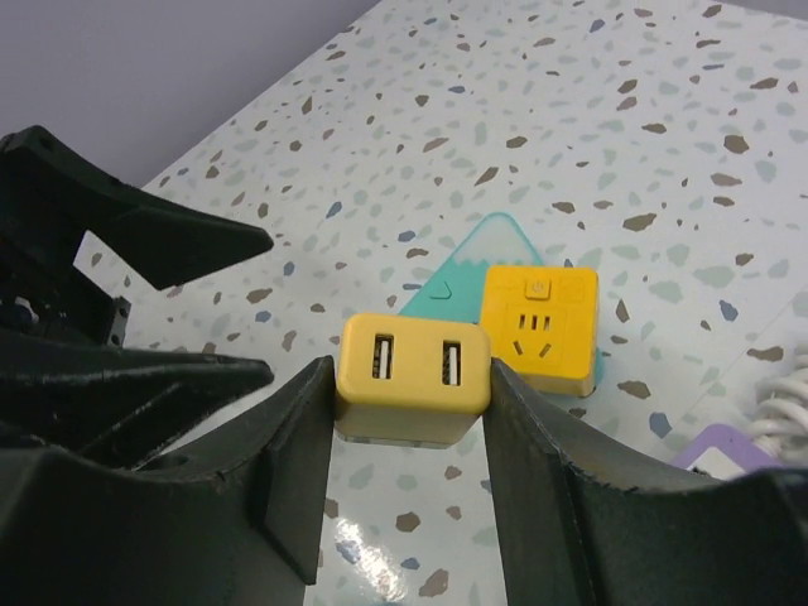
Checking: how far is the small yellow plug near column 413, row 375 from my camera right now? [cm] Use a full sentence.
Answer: Along the camera's viewing axis, the small yellow plug near column 413, row 375 is 12.4cm out.
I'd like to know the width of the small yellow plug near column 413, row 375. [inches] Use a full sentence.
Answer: The small yellow plug near column 413, row 375 is approximately 1.5in in width.
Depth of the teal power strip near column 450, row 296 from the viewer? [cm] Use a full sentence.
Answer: The z-distance from the camera to the teal power strip near column 450, row 296 is 34.2cm.
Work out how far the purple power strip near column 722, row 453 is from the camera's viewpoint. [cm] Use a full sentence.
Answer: The range from the camera to the purple power strip near column 722, row 453 is 24.7cm.
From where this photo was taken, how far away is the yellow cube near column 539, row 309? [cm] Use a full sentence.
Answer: The yellow cube near column 539, row 309 has a depth from the camera of 25.7cm.
